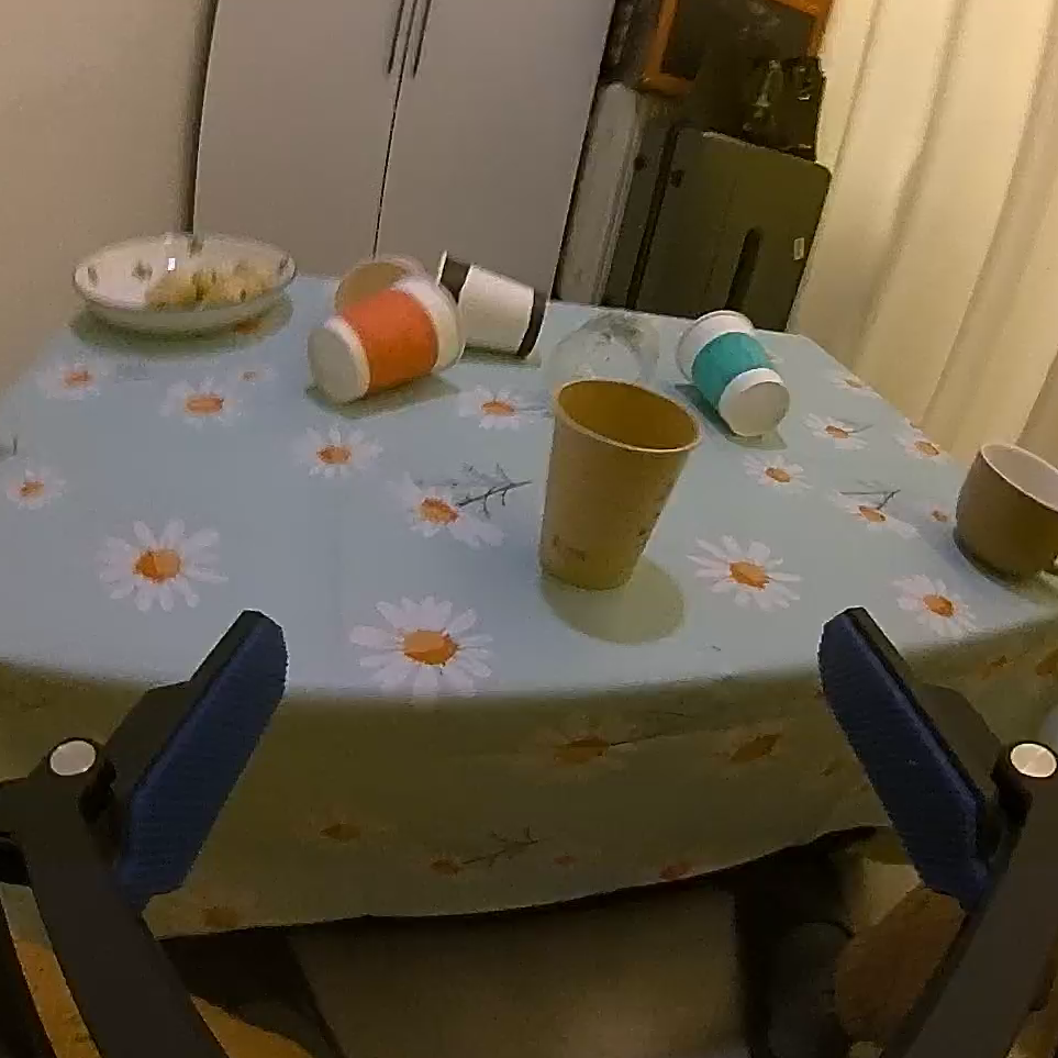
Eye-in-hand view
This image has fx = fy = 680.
Which way does the flowered bowl near 111,278 need to move relative to the camera to reach the tan paper cup near 617,481, farther or closer?
=> closer
The flowered bowl near 111,278 doesn't move. Which way, right or left, does the orange-banded cup near 391,337 need to travel in the image to reach it?
=> left
Suppose the teal-banded cup near 721,353 doesn't move. Would the tan paper cup near 617,481 have to travel farther from the camera or closer to the camera to reach it?
=> farther
